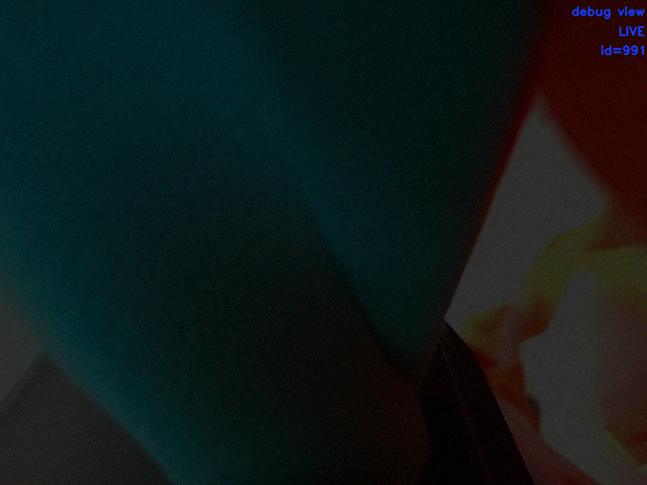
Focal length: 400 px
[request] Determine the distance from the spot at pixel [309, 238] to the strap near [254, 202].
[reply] 9 mm
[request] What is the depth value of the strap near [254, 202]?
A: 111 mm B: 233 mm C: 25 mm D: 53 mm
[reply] D
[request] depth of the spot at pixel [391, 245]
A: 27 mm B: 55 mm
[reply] B
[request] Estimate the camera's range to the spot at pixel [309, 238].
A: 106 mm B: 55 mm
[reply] B
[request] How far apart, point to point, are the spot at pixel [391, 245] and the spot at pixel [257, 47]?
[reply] 31 mm
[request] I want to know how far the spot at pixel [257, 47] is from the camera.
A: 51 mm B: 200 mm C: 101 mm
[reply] A
